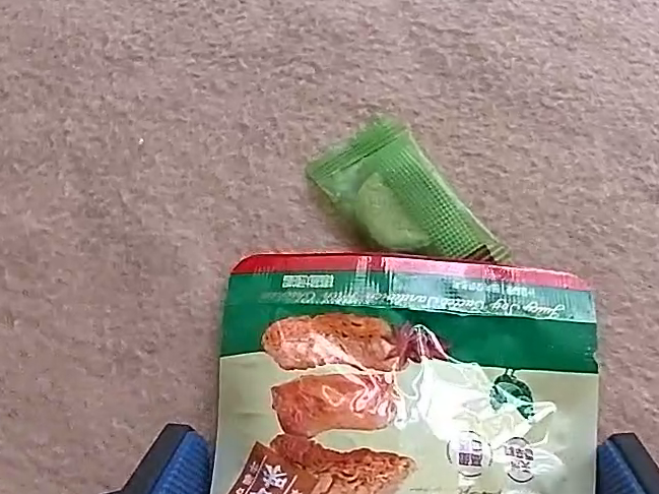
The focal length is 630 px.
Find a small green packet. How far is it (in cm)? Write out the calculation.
Pixel: (377, 180)
Edges: (372, 243), (446, 182)
Size in pixels = √((446 - 372)² + (243 - 182)²) = 96 px
Real size ≈ 2.1 cm
Distance = focal length · real size / size in pixels = 630 · 2.1 / 96 = 13.8 cm
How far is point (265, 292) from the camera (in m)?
0.126
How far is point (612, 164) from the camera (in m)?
0.144
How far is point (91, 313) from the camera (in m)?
0.129
